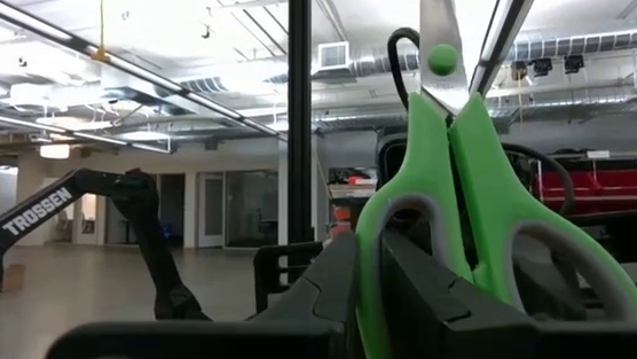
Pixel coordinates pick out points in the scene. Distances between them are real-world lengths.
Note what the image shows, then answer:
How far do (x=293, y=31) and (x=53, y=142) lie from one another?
5964 mm

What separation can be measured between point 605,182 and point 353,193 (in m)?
2.71

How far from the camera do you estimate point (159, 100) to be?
4.77 meters

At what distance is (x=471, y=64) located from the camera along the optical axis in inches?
127.97

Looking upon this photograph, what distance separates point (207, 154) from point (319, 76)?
237.4cm

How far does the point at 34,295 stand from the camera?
3.99 m

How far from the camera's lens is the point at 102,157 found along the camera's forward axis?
553.9cm

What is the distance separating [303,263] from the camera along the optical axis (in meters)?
0.19

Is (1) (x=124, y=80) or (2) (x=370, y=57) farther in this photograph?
(1) (x=124, y=80)

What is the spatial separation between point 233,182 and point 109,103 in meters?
1.94

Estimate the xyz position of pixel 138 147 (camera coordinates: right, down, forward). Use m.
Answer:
(-2.691, -0.480, 5.595)

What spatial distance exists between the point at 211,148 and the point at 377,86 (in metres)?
2.61

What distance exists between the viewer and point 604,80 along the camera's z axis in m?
3.98

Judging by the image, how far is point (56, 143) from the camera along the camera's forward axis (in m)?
5.36

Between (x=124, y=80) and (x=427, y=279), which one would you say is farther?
(x=124, y=80)

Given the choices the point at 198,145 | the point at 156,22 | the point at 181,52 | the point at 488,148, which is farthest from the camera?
the point at 198,145

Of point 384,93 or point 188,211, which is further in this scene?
point 188,211

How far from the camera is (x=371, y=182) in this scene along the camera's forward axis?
2757 millimetres

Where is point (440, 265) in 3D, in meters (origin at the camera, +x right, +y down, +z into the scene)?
(0.026, 0.019, 0.079)

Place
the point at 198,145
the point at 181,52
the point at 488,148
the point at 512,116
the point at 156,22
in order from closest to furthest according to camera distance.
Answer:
the point at 488,148, the point at 156,22, the point at 181,52, the point at 512,116, the point at 198,145

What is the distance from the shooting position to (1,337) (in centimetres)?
298.0

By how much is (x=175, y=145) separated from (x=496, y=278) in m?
5.95

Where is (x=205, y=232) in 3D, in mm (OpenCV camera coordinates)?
(-1681, 787, 5580)
